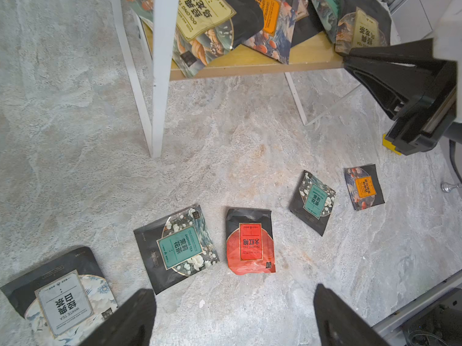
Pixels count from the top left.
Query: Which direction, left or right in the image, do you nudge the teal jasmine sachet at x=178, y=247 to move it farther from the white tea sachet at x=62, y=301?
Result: right
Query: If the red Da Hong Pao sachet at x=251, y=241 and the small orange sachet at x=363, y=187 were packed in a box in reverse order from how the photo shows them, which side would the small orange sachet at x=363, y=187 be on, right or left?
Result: left
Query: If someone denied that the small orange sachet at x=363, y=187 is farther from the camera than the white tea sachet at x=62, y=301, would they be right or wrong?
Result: wrong
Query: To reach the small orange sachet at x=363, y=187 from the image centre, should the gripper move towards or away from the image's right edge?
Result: towards
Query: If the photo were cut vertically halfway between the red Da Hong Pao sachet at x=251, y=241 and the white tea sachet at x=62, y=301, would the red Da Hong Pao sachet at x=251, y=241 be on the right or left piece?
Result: right
